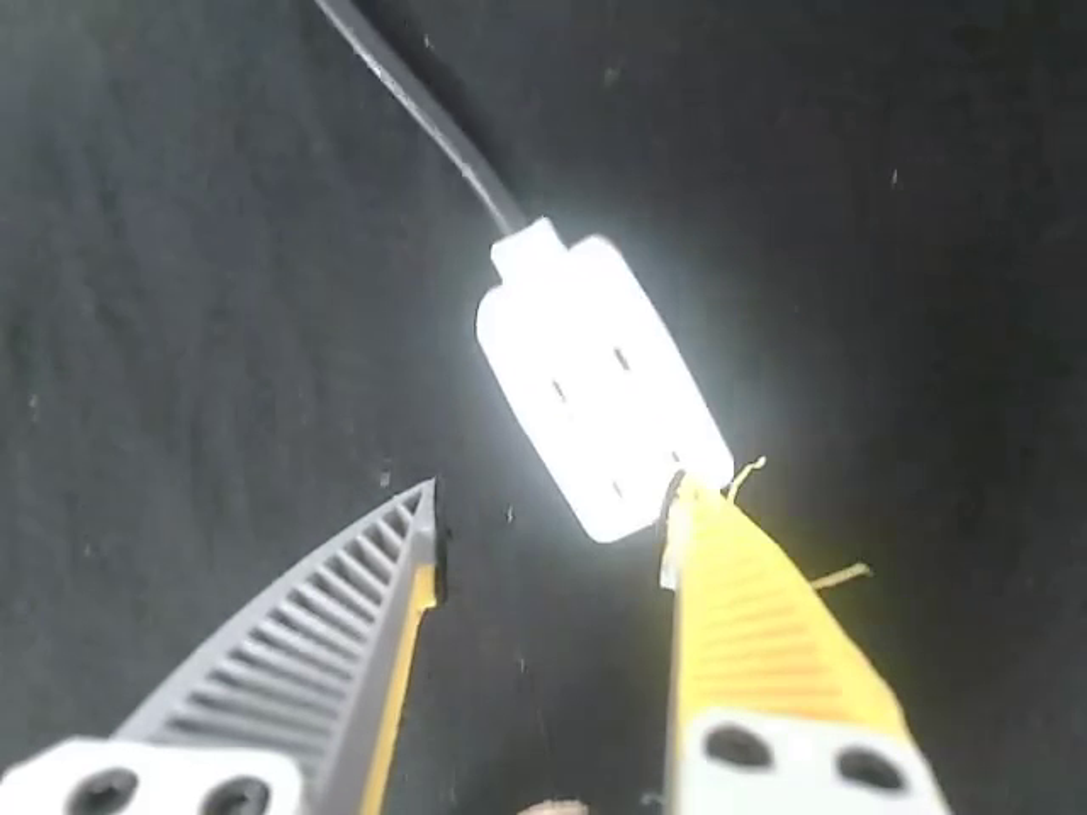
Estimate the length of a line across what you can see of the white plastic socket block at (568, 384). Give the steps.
Physical size: about 3.4 cm
Endpoints: (515, 412), (668, 334)
Size in the image = sqrt((668 - 515)^2 + (412 - 334)^2) = 172 px
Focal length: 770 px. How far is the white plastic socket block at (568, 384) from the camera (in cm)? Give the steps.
Depth = focal length * physical size / size in the image = 770 * 3.4 / 172 = 15.2 cm
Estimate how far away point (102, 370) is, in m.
0.151
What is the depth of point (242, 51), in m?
0.132
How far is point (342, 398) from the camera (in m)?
0.154
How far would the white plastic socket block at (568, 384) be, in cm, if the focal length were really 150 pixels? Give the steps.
Depth = focal length * physical size / size in the image = 150 * 3.4 / 172 = 3.0 cm
